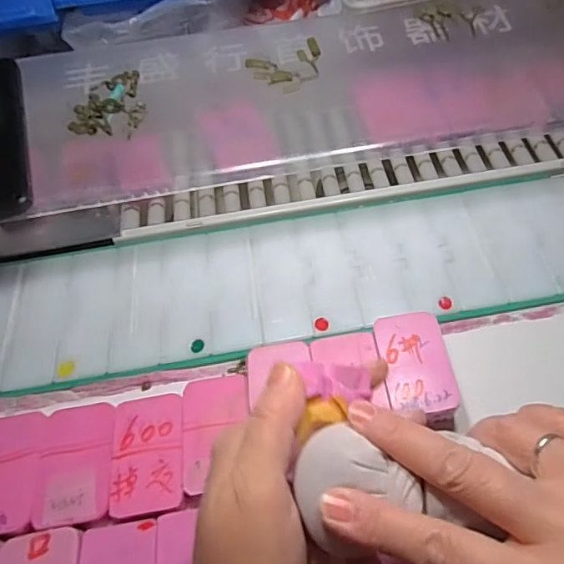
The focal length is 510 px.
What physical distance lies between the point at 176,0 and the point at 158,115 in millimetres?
110

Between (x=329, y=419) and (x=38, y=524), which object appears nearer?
(x=329, y=419)

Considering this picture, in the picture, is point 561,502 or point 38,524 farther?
point 38,524

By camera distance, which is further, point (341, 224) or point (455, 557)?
point (341, 224)

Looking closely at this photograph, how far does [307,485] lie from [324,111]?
0.39m

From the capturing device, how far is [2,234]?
0.50 meters

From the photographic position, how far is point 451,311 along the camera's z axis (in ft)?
1.27

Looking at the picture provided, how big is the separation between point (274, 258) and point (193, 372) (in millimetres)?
109

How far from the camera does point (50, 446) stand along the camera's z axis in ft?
1.18

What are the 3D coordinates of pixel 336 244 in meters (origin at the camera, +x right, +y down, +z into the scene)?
(0.047, -0.032, 0.427)

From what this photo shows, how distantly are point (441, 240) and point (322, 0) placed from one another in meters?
0.30

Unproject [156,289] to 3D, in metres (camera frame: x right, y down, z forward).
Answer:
(-0.100, 0.004, 0.424)

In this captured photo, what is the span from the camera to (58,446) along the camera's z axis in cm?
35.9

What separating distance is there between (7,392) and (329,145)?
1.132ft

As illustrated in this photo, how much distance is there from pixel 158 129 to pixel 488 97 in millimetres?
331

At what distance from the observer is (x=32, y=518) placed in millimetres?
336

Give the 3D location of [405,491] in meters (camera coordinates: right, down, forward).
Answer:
(0.051, 0.084, 0.216)

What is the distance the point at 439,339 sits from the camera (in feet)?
1.15

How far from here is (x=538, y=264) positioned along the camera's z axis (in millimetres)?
397

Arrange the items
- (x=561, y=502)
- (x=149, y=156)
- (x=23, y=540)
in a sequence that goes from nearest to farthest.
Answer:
(x=561, y=502), (x=23, y=540), (x=149, y=156)

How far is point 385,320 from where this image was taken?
0.36 metres

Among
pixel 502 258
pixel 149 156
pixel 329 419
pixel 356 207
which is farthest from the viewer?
pixel 149 156

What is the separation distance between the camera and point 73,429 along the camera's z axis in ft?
1.20
